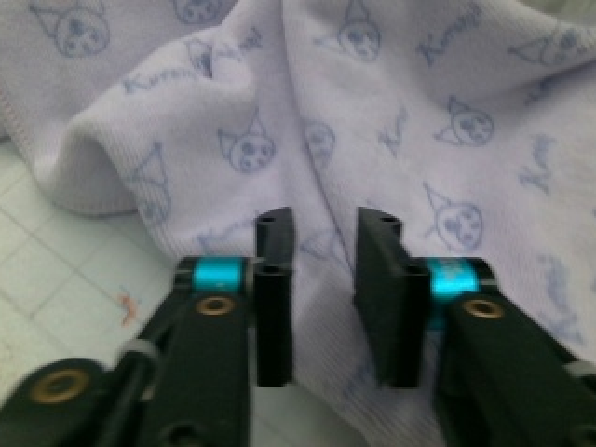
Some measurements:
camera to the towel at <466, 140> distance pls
0.163 m
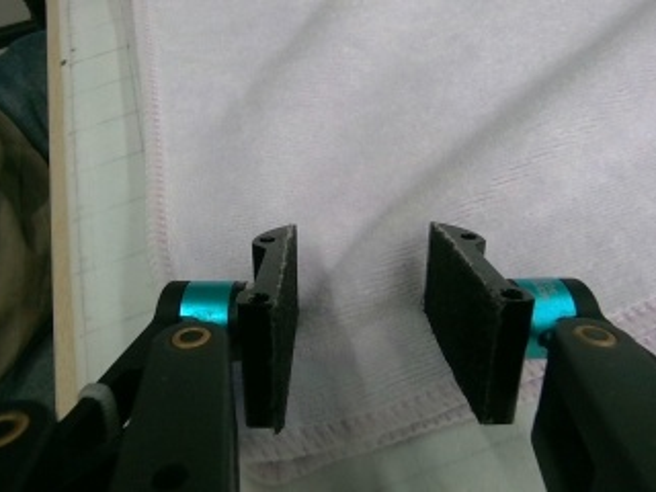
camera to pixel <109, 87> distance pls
0.162 m
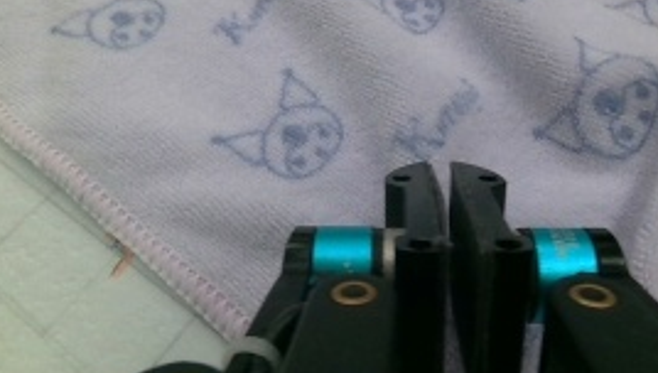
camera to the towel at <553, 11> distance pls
0.123 m
